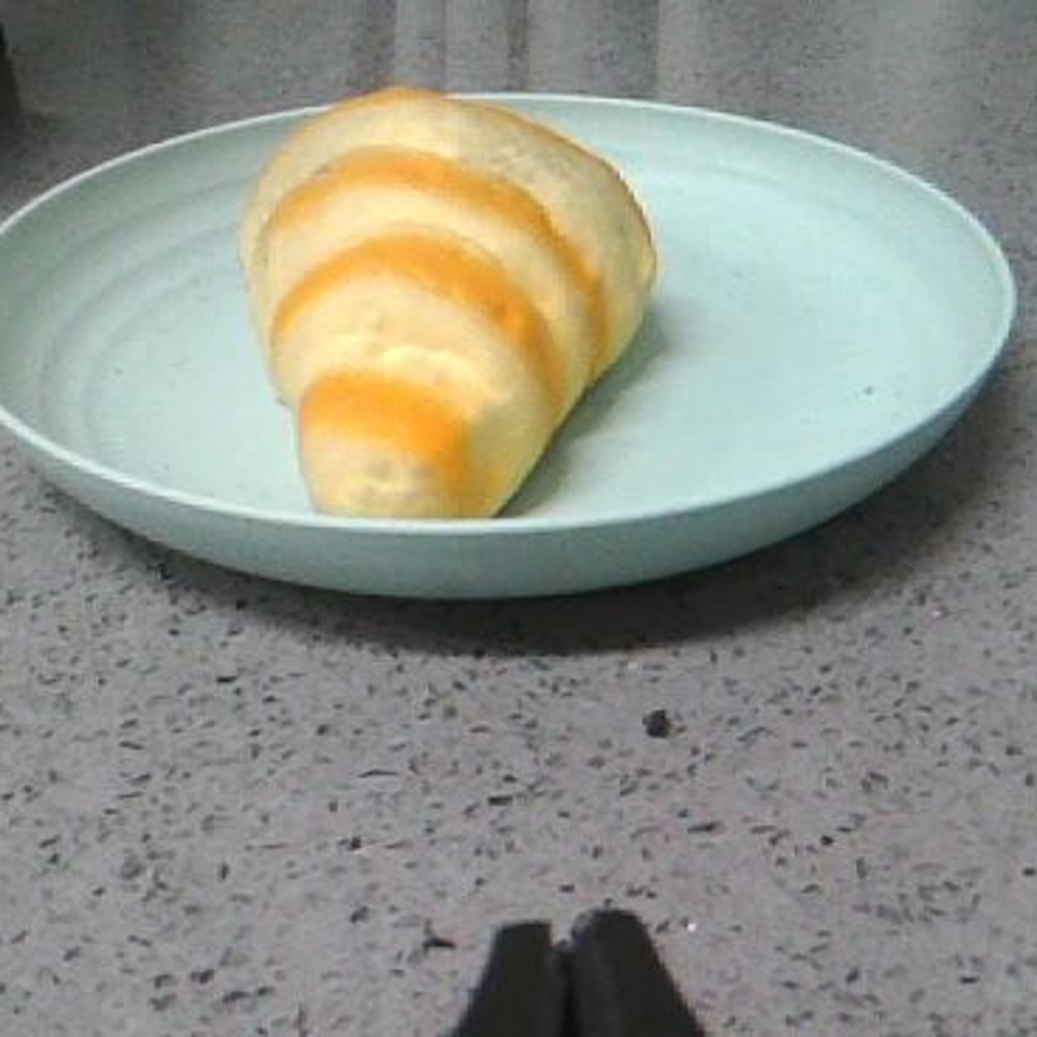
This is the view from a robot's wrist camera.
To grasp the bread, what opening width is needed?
Something like 82 mm.

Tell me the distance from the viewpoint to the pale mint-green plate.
306 mm, roughly.

